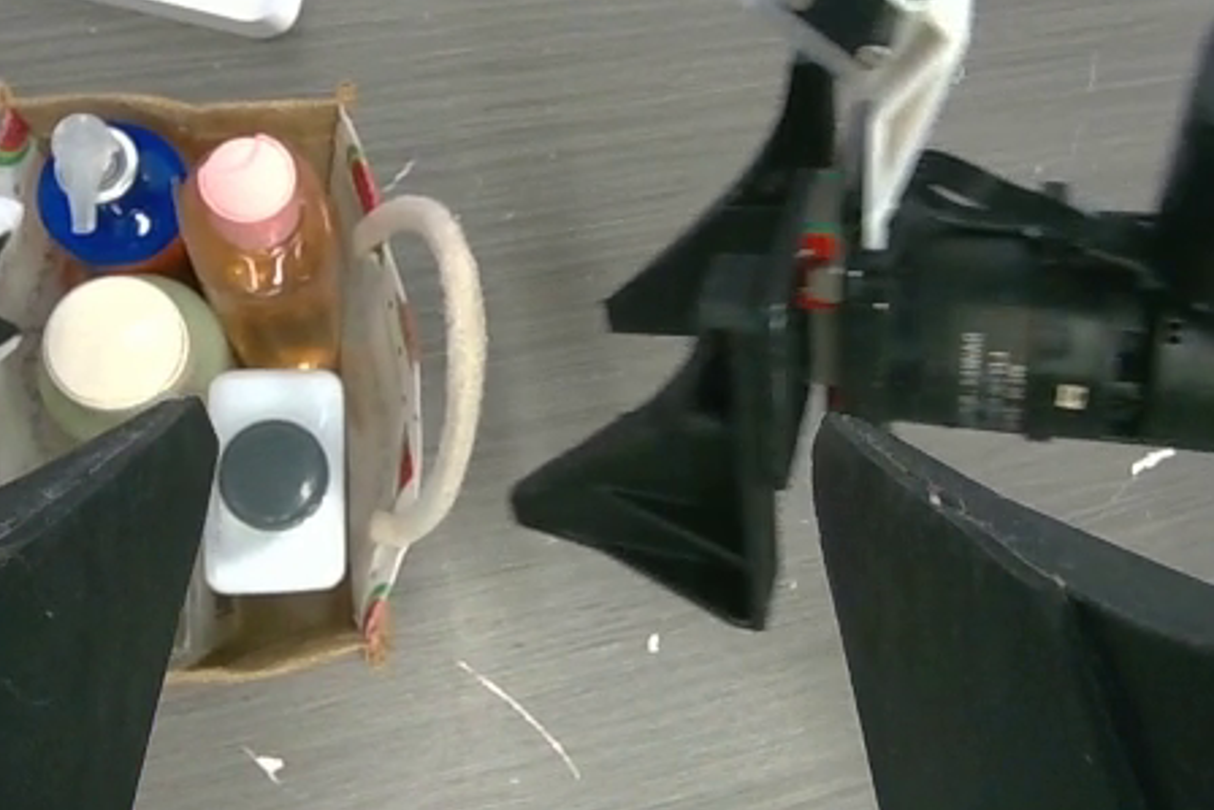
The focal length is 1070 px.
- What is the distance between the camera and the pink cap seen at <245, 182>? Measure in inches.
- Close to 13.2 in.
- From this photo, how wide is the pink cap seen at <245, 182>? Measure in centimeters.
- Just about 2.9 cm.
